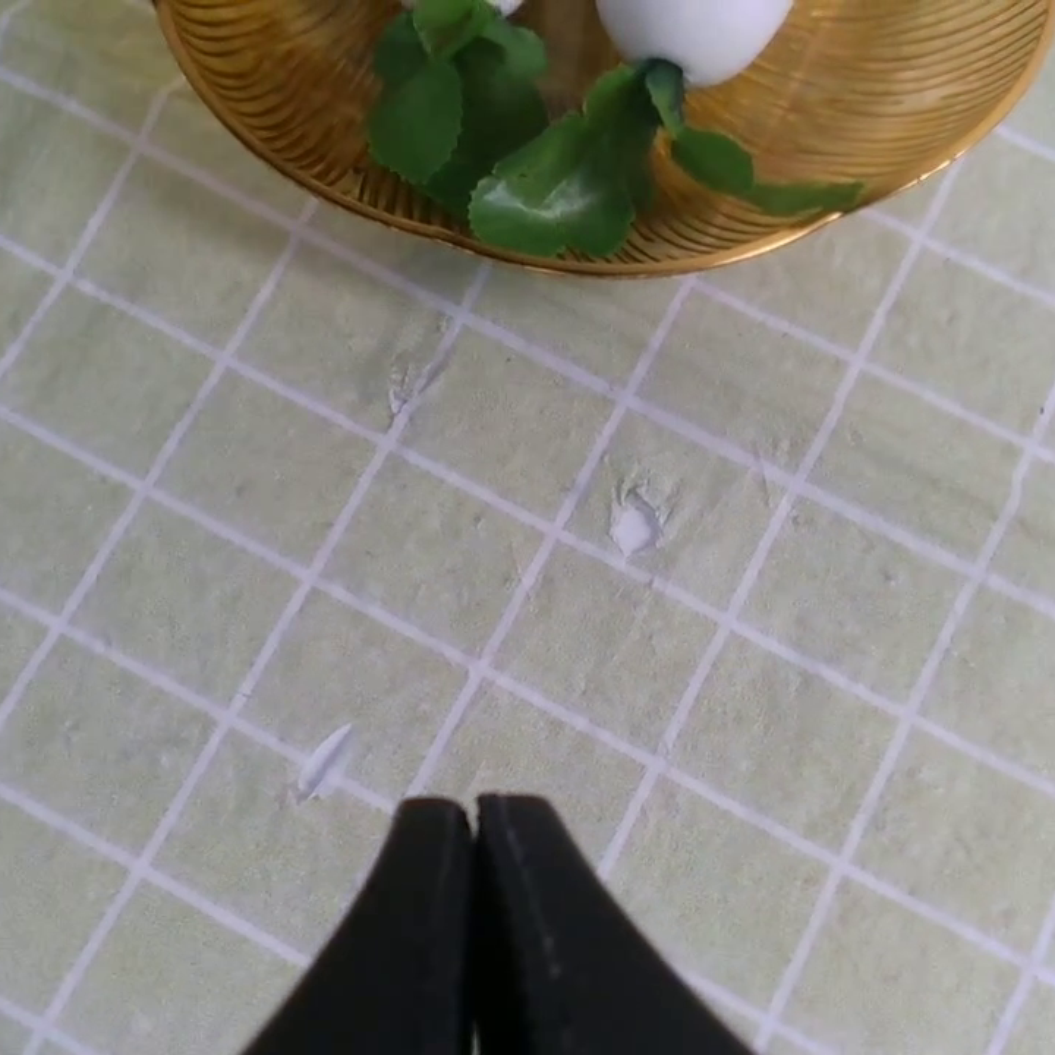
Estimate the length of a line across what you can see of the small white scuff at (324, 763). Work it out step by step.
Actual span: about 1.9 cm
Edges: (295, 796), (350, 735)
Apparent span = sqrt((350 - 295)^2 + (796 - 735)^2) = 82 px
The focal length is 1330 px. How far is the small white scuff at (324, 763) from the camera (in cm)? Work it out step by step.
Depth = focal length * actual span / apparent span = 1330 * 1.9 / 82 = 30.8 cm
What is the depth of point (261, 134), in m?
0.327
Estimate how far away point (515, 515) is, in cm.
33.5
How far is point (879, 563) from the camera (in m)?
0.332
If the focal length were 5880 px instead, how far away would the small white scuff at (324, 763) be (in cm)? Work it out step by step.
Depth = focal length * actual span / apparent span = 5880 * 1.9 / 82 = 136.2 cm
